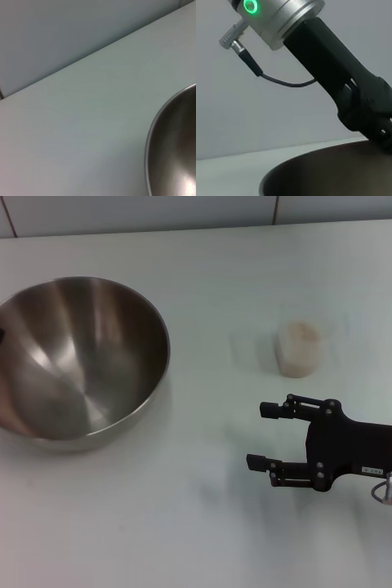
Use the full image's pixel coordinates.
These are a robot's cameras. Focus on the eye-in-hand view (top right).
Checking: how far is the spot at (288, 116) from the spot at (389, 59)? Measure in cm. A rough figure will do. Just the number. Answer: 18
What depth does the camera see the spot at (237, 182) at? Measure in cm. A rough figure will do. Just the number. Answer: 75
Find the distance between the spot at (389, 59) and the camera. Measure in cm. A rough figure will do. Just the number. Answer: 92
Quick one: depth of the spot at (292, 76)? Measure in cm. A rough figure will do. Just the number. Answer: 88
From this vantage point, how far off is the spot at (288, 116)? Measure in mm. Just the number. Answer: 891
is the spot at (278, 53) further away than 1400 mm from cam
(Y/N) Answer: N
